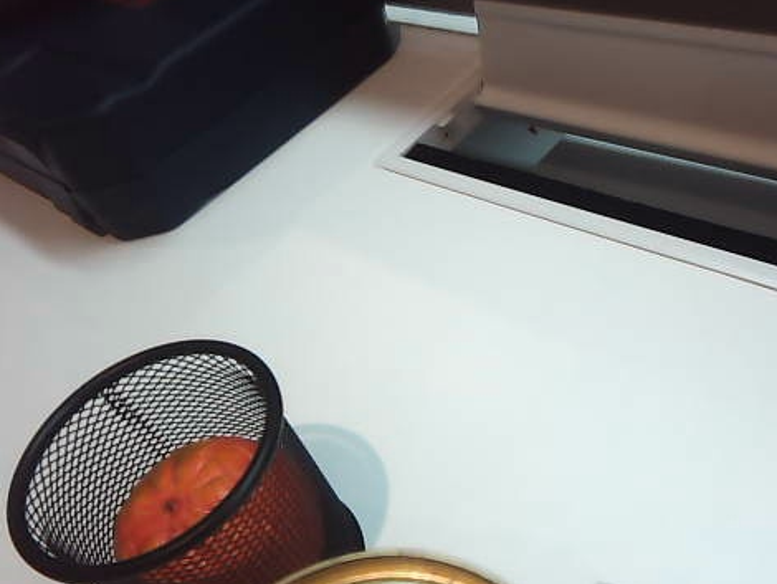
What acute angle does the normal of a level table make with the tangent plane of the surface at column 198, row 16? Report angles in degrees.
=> 89
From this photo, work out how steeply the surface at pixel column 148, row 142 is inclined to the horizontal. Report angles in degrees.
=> 89
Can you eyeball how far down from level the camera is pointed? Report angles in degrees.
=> 40
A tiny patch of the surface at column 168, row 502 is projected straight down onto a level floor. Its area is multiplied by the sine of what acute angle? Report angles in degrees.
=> 83
